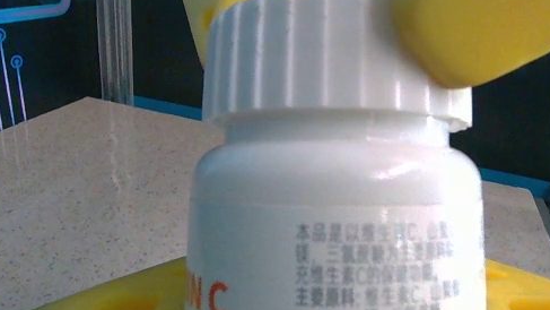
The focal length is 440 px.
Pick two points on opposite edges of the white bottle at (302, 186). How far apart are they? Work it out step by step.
Real span: about 3.9 cm
Edges: (193, 186), (480, 186)
Apparent span = 480 - 193 = 287 px
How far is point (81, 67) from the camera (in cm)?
70.6
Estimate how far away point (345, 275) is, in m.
0.048
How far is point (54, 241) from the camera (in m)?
0.396
